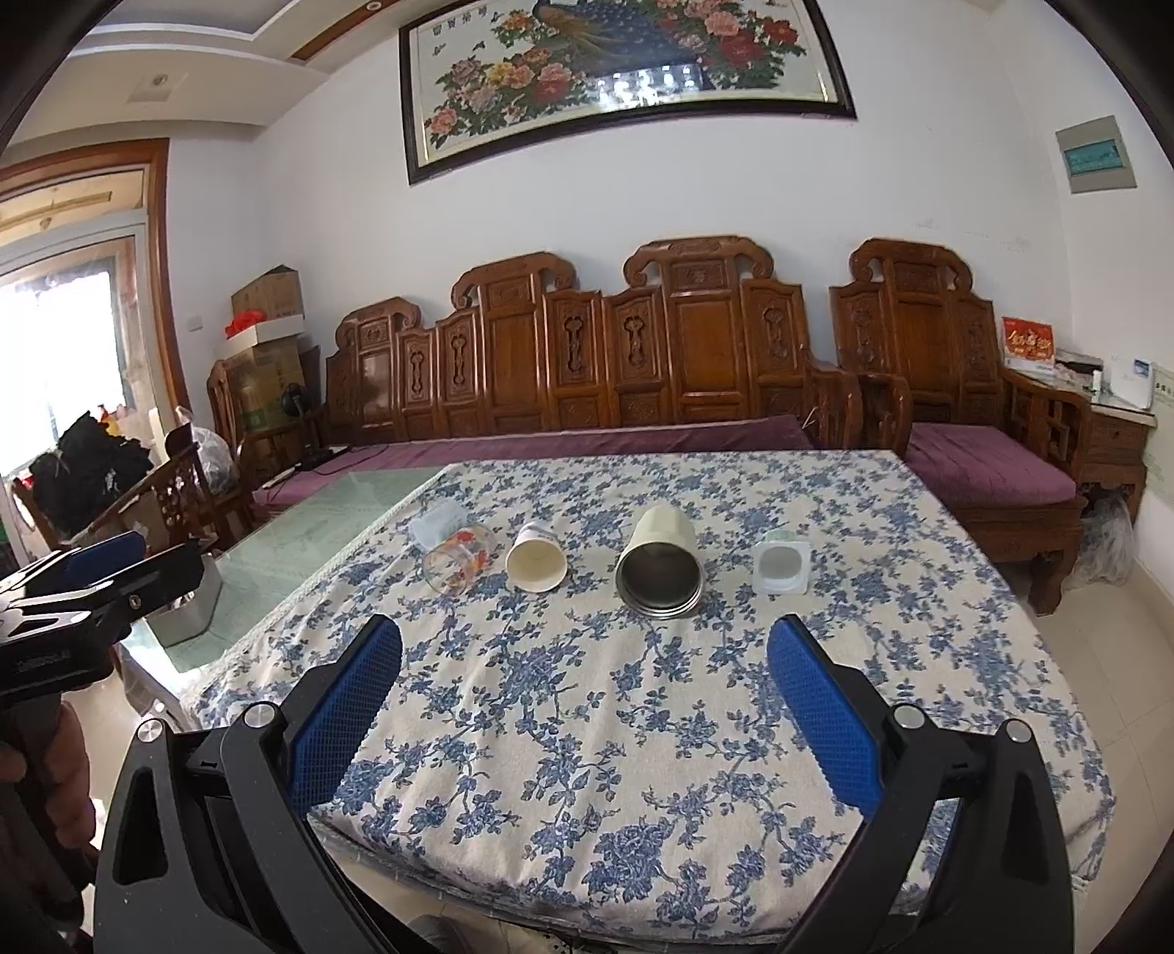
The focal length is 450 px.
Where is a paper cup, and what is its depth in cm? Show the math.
Position in the image: (536, 564)
Edges: (512, 546), (565, 573)
Apparent span = sqrt((565 - 512)^2 + (573 - 546)^2) = 59 px
Real span: about 7.0 cm
Depth = focal length * real span / apparent span = 450 * 7.0 / 59 = 53.4 cm
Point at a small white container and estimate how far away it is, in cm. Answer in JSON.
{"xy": [780, 558], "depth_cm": 45.3}
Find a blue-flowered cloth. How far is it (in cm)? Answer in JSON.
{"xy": [569, 759], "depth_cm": 31.4}
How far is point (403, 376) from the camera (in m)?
1.81
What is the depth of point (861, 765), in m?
0.06
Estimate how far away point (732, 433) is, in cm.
130.7
